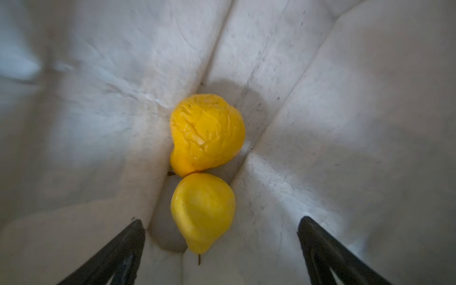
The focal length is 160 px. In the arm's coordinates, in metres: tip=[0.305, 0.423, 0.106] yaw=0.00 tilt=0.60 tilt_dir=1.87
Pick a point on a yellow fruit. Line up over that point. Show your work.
Yellow fruit: pixel (203, 203)
Where the gripper would land: (229, 204)
Offset right in the picture ≈ -0.020 m
Offset up in the picture ≈ 0.003 m
Picture right, in the arm's axes = (cos(yaw), sin(yaw)) = (cos(0.00), sin(0.00)) = (1.000, 0.000)
Picture up, in the arm's axes = (-sin(yaw), cos(yaw)) = (0.000, 1.000)
Move = offset right × picture right + offset up × picture up = -0.020 × (1.000, 0.000) + 0.003 × (0.000, 1.000) = (-0.020, 0.003) m
New position = tip + move = (0.305, 0.423) + (-0.020, 0.003) = (0.285, 0.426) m
Distance to move = √((-0.020)² + 0.003²) = 0.02022 m
Already lined up (within 0.02 m)? 0.02022 ≥ 0.02, so no
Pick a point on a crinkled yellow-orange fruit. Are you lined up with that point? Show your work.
Crinkled yellow-orange fruit: pixel (208, 129)
Where the gripper would land: (229, 204)
Offset right in the picture ≈ -0.014 m
Offset up in the picture ≈ 0.058 m
Picture right, in the arm's axes = (cos(yaw), sin(yaw)) = (cos(0.00), sin(0.00)) = (1.000, 0.000)
Picture up, in the arm's axes = (-sin(yaw), cos(yaw)) = (0.000, 1.000)
Move = offset right × picture right + offset up × picture up = -0.014 × (1.000, 0.000) + 0.058 × (0.000, 1.000) = (-0.014, 0.058) m
New position = tip + move = (0.305, 0.423) + (-0.014, 0.058) = (0.291, 0.481) m
Distance to move = √((-0.014)² + 0.058²) = 0.060 m
Lined up (within 0.02 m)? 0.060 ≥ 0.02, so no
